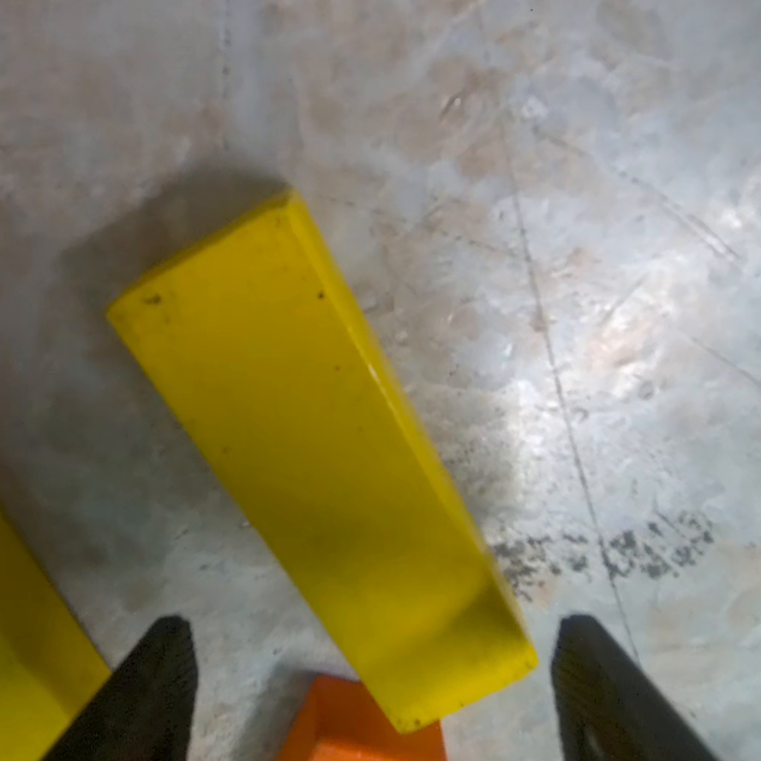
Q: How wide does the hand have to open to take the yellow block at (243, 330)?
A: Just about 3.0 centimetres.
